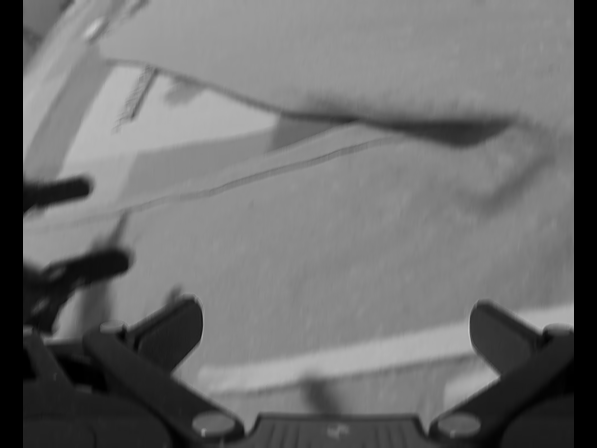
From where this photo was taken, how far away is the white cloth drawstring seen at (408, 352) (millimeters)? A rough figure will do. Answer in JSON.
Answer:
{"estimate_mm": 167}
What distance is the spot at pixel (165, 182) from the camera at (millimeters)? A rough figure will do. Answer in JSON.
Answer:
{"estimate_mm": 305}
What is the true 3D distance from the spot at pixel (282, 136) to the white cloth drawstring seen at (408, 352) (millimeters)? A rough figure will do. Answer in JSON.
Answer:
{"estimate_mm": 152}
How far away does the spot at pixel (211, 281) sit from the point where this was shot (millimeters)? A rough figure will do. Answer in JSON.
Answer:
{"estimate_mm": 238}
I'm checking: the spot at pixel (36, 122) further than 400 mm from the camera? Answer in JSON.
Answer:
{"estimate": true}
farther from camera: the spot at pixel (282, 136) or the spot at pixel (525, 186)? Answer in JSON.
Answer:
{"estimate": "spot at pixel (282, 136)"}
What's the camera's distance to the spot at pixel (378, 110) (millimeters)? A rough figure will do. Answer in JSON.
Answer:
{"estimate_mm": 222}
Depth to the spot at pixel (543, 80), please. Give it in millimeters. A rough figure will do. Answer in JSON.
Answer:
{"estimate_mm": 185}
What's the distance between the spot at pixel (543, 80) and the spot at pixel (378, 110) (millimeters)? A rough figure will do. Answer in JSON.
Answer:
{"estimate_mm": 95}
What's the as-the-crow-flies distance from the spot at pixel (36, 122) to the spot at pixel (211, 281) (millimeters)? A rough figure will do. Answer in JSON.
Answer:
{"estimate_mm": 505}
